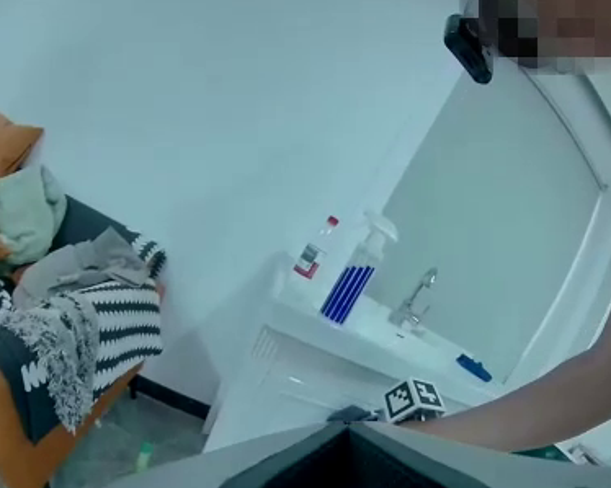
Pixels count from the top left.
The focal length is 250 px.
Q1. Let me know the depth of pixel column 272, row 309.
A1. 379 mm

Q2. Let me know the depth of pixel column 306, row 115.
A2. 866 mm

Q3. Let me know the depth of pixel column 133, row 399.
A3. 813 mm

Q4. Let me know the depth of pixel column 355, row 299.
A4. 472 mm

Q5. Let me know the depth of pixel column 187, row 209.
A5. 846 mm

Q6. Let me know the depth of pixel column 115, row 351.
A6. 485 mm

